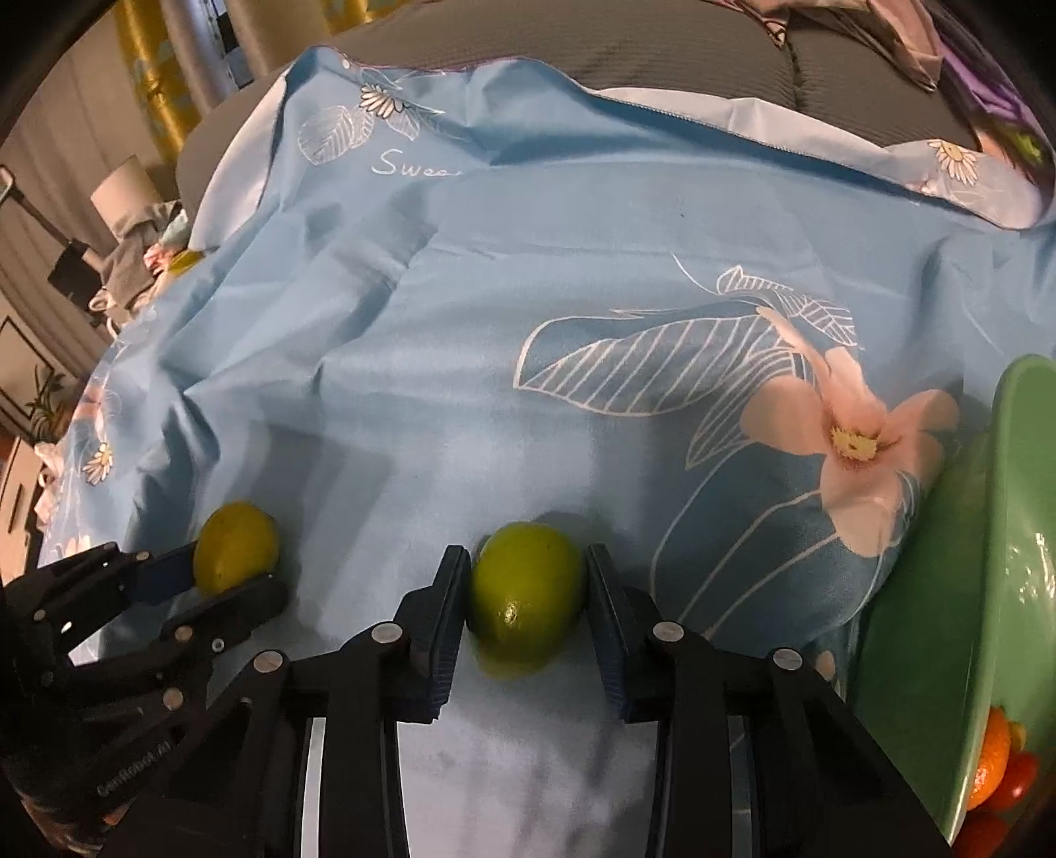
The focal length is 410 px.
Q: With left and right reversed by mistake, which of the lemon or the green lime would be picked as 'the one on the left'?
A: The green lime.
Q: If I add a logo on one half, which half keeps it off the lemon, right or left?
A: Right.
